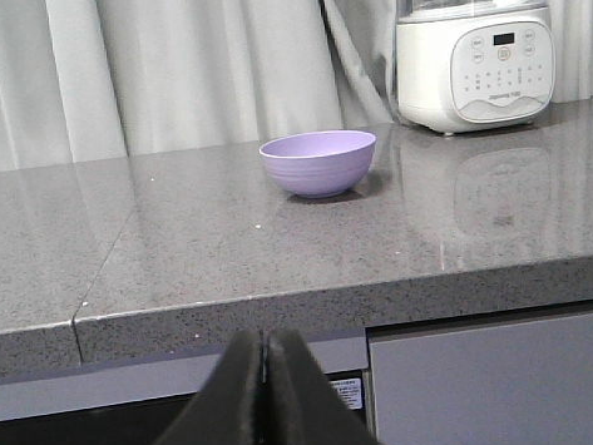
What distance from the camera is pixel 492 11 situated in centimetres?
88.7

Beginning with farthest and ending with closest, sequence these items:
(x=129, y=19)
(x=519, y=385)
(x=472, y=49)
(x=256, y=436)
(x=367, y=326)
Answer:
1. (x=129, y=19)
2. (x=472, y=49)
3. (x=519, y=385)
4. (x=367, y=326)
5. (x=256, y=436)

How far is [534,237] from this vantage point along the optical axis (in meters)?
0.55

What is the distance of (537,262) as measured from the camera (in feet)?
1.64

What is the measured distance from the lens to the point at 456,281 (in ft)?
1.64

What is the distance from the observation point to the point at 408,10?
1.05 m

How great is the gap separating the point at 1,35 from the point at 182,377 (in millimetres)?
755

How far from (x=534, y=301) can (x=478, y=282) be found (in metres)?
0.05

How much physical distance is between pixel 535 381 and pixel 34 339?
1.359 feet

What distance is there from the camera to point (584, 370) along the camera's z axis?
0.55 meters

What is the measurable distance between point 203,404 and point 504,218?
548mm

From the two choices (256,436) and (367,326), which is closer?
(256,436)

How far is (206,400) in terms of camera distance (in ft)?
0.29

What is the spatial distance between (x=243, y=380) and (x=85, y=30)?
102.9 cm

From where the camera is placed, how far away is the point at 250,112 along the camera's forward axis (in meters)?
1.09

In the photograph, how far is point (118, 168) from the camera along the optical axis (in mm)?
996

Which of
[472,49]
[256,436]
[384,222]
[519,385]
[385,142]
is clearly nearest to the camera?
[256,436]

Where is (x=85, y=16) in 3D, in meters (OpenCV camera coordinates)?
(-0.340, -0.332, 1.002)

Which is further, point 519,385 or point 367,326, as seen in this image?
point 519,385

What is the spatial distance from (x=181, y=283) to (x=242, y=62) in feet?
2.09

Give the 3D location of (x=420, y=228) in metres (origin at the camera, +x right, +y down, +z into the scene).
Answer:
(0.116, 0.006, 0.593)

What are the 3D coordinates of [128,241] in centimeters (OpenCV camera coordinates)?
(-17.4, 2.0, 64.5)

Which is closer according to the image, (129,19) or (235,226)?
(235,226)
